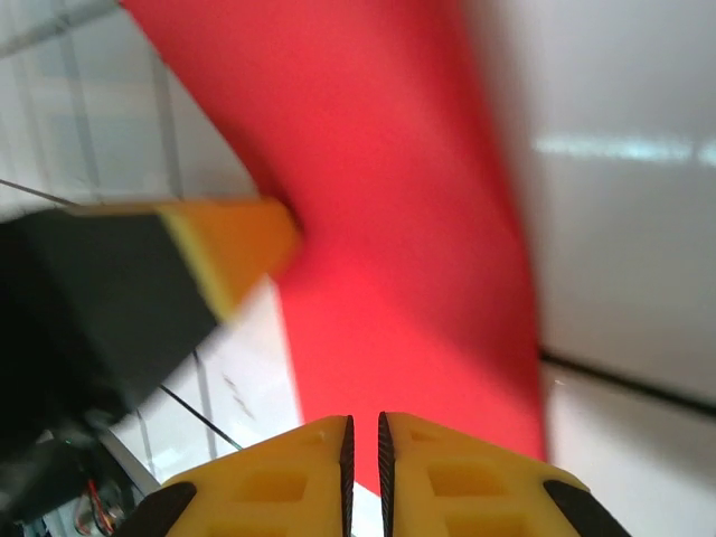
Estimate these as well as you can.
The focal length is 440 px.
How far away does the paper seen at [403, 224] sit from the point where this was shot, in mm?
Answer: Roughly 115 mm.
Depth to point [514, 168], please. (in mm)
Answer: About 93 mm from the camera.
Quick one: how much further out is point [37, 67] than point [138, 344], in mm?
Answer: Around 161 mm deeper.
How far back from the lens is point [436, 81], in mm?
Answer: Looks like 98 mm.
